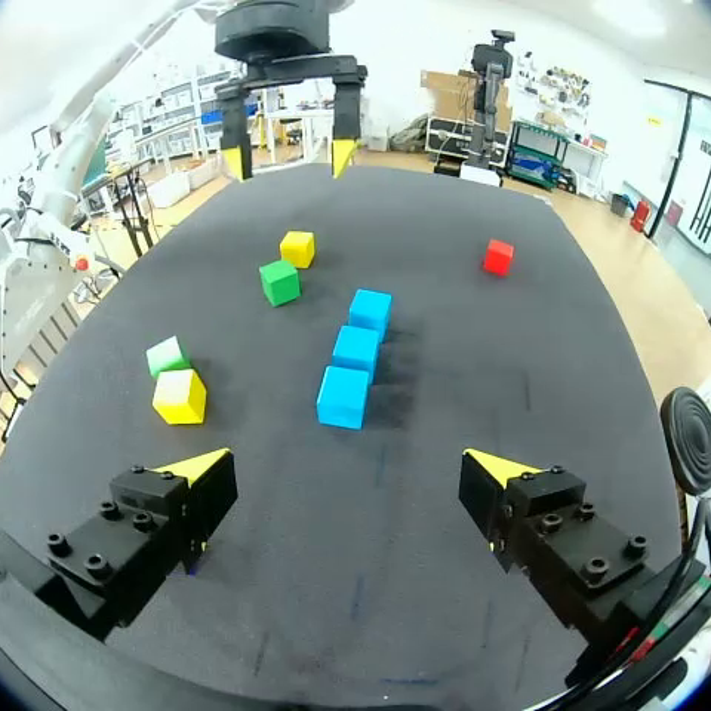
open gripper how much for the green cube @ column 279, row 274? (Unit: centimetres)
Something like 3.5 cm.
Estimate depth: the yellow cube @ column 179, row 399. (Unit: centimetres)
Its depth is about 18.8 cm.
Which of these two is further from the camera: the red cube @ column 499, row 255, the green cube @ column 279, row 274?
The farther one is the red cube.
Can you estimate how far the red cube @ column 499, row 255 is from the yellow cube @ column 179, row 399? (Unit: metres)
Roughly 0.350 m.
